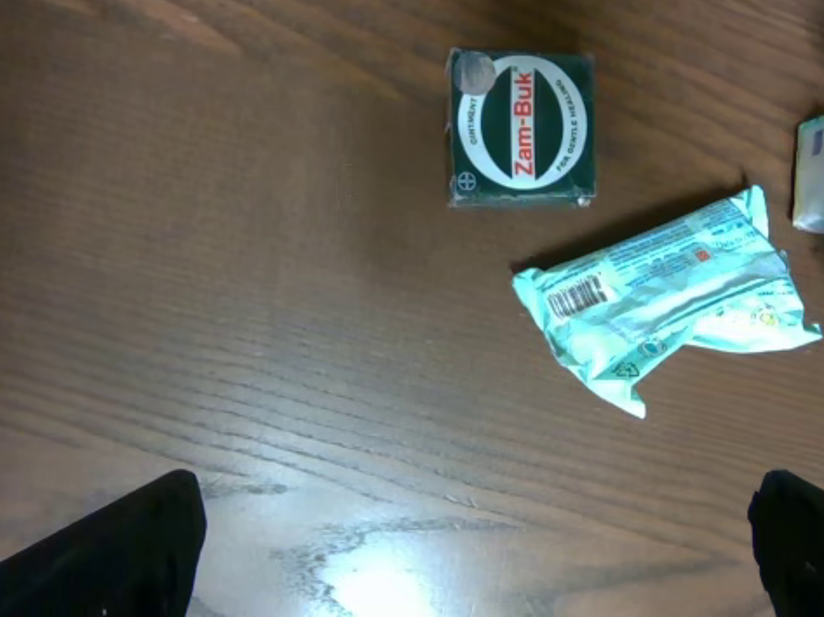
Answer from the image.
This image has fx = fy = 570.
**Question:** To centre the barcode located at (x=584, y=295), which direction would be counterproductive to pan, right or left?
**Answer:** Left

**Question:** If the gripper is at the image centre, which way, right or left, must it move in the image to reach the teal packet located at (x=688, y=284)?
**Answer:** Right

